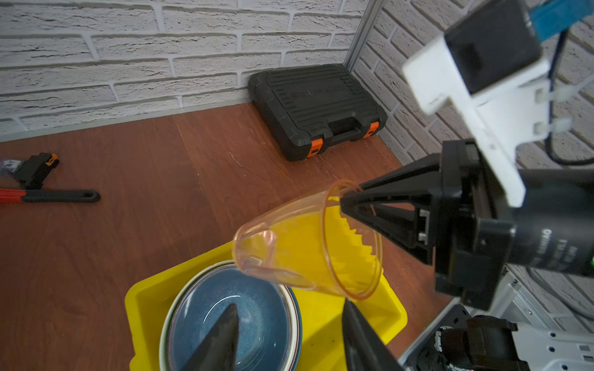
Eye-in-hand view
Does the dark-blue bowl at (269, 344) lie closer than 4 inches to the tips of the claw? no
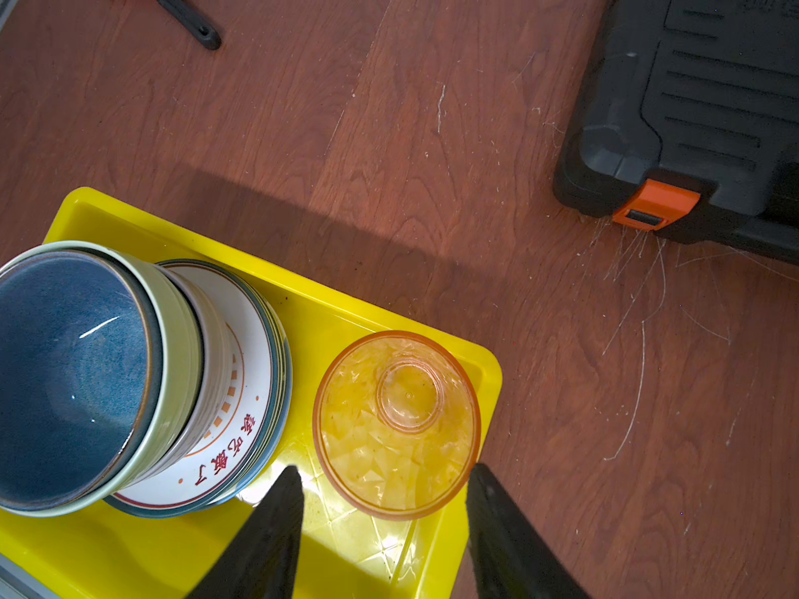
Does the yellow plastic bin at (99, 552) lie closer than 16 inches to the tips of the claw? yes
